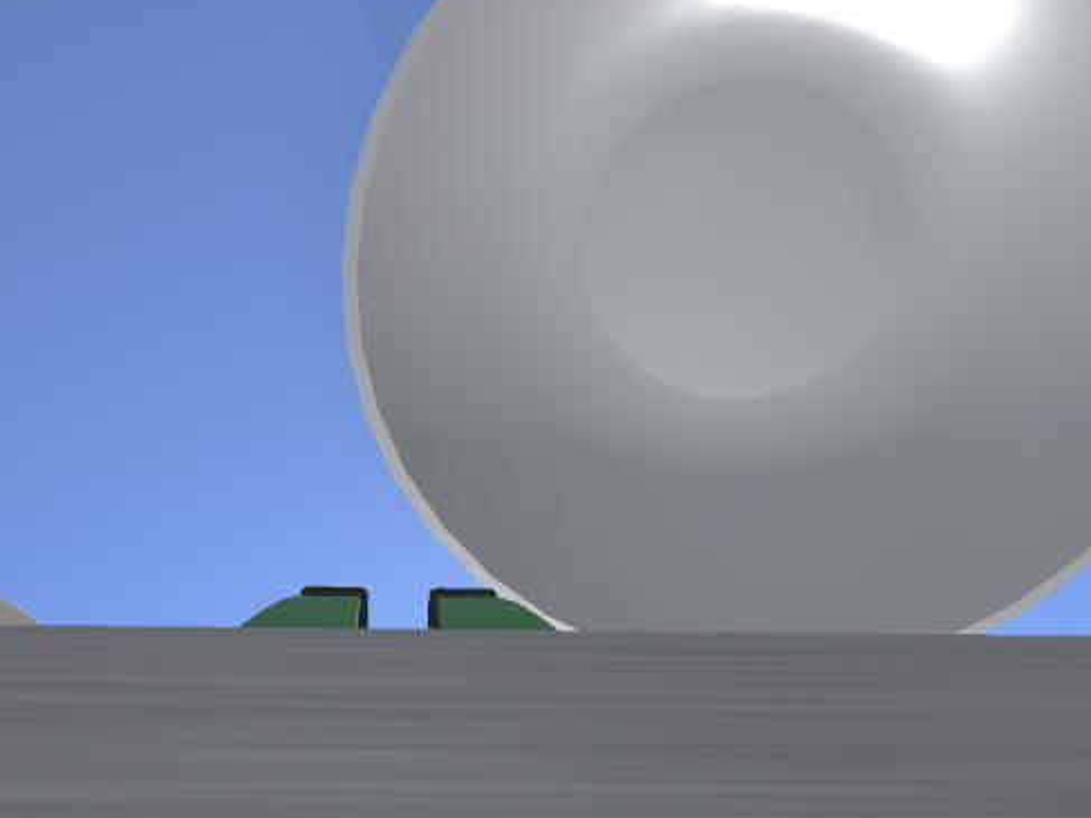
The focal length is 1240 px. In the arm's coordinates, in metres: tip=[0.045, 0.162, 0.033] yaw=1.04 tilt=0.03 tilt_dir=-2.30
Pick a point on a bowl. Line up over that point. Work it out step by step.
Bowl: at (805, 234)
Going straight down, the gripper lands at: (413, 370)
Gap right in the image ≈ 0.088 m
Gap up in the image ≈ 0.026 m
Image right, in the arm's axes = (cos(yaw), sin(yaw)) = (cos(1.04), sin(1.04)) = (0.506, 0.862)
Image up, in the arm's axes = (-sin(yaw), cos(yaw)) = (-0.862, 0.506)
Move = gap right * image right + gap up * image up = 0.088 * (0.506, 0.862) + 0.026 * (-0.862, 0.506) = (0.022, 0.089) m
Goal = tip + move = (0.045, 0.162) + (0.022, 0.089) = (0.067, 0.251) m
Length of the move = sqrt(0.022^2 + 0.089^2) = 0.092 m
Lined up already (within 0.02 m)? 0.092 >= 0.02, so no
